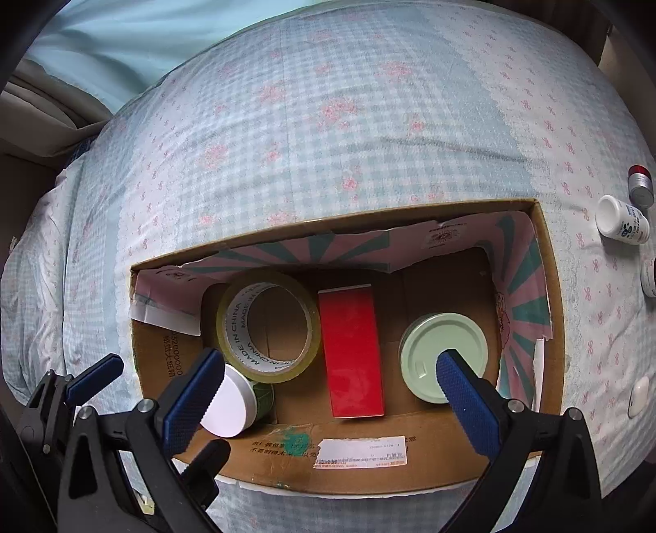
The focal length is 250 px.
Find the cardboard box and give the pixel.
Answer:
(552, 287)

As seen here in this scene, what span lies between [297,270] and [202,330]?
13.0 centimetres

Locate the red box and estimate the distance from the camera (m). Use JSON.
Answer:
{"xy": [353, 353], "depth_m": 0.182}

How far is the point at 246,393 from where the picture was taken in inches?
7.35

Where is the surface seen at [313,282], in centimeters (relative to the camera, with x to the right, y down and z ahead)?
(-1.3, 0.2, 22.8)

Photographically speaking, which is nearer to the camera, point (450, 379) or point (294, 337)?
point (450, 379)

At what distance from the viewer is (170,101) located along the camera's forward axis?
0.335 m

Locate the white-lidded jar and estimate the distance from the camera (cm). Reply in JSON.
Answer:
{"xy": [230, 400], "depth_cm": 18.2}

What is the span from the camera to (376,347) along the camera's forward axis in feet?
0.586

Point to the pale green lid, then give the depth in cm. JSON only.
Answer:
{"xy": [433, 342], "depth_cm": 16.7}

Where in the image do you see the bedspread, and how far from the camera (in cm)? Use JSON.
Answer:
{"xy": [328, 135], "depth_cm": 24.2}

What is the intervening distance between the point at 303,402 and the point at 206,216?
234 millimetres

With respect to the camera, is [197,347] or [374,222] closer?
[374,222]

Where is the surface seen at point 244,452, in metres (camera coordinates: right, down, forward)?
(-0.069, 0.141, 0.164)

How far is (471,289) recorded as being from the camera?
19.7 cm

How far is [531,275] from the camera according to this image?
123 mm

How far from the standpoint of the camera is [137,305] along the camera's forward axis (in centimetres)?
17.3

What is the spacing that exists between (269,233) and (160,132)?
41.1 cm

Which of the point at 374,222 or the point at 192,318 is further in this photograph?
the point at 192,318

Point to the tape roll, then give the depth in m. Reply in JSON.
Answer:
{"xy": [269, 326], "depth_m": 0.238}

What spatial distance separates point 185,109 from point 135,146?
147 millimetres

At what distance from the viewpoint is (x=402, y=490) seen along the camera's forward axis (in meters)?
0.107

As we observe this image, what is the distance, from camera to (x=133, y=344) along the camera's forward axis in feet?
0.538
